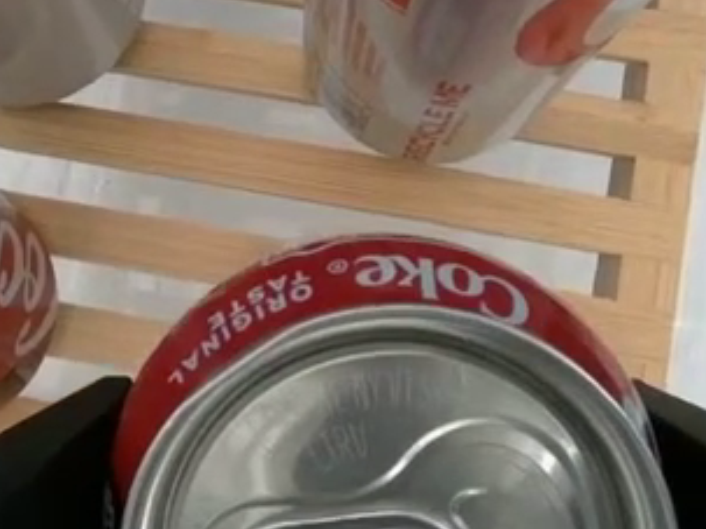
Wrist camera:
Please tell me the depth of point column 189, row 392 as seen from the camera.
Around 78mm.
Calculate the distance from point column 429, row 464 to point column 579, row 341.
Close to 22mm.
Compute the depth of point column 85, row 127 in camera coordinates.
200mm.
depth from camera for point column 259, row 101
Roughly 207mm from the viewpoint.
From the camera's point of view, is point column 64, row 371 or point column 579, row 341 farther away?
Point column 64, row 371, I'd say.
